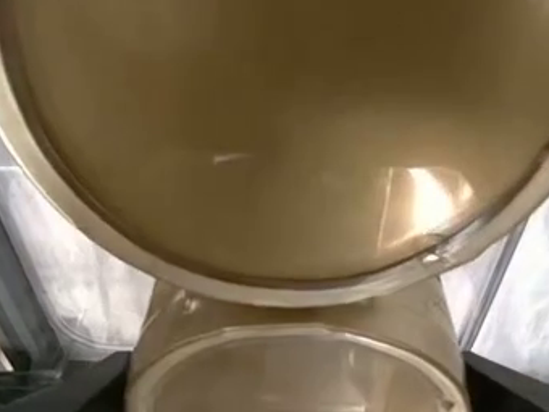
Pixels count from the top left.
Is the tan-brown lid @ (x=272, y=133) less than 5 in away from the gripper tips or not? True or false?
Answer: True
